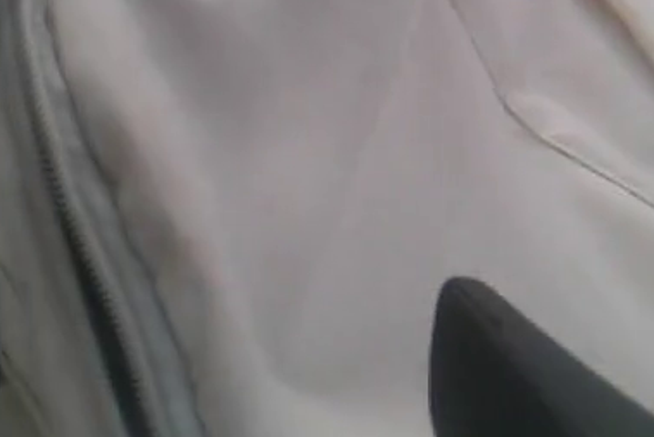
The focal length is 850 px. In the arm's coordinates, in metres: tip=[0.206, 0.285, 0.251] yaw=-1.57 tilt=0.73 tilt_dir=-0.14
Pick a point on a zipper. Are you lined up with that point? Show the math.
Zipper: pixel (87, 282)
Spot straight below the gripper: (177, 362)
Offset right in the picture ≈ -0.019 m
Offset up in the picture ≈ 0.015 m
Picture right, in the arm's axes = (cos(yaw), sin(yaw)) = (cos(-1.57), sin(-1.57)) = (0.001, -1.000)
Picture up, in the arm's axes = (-sin(yaw), cos(yaw)) = (1.000, 0.001)
Move = offset right × picture right + offset up × picture up = -0.019 × (0.001, -1.000) + 0.015 × (1.000, 0.001) = (0.015, 0.019) m
New position = tip + move = (0.206, 0.285) + (0.015, 0.019) = (0.221, 0.304) m
Distance to move = √(0.015² + 0.019²) = 0.024 m
Lined up (within 0.02 m)? 0.024 ≥ 0.02, so no
